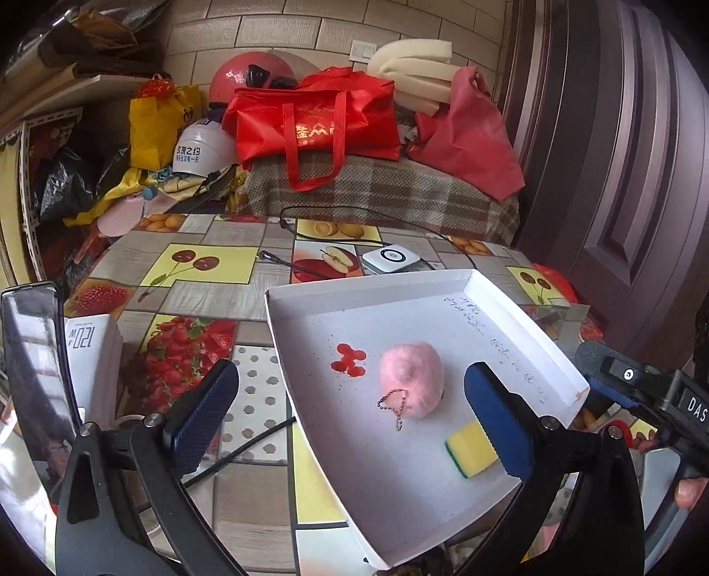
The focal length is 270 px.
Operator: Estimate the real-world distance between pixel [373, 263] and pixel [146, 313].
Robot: ~31.7 centimeters
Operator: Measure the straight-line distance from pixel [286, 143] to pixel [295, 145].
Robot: ~2.1 centimeters
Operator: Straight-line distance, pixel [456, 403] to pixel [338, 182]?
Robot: ~52.4 centimeters
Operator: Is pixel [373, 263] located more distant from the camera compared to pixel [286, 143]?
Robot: no
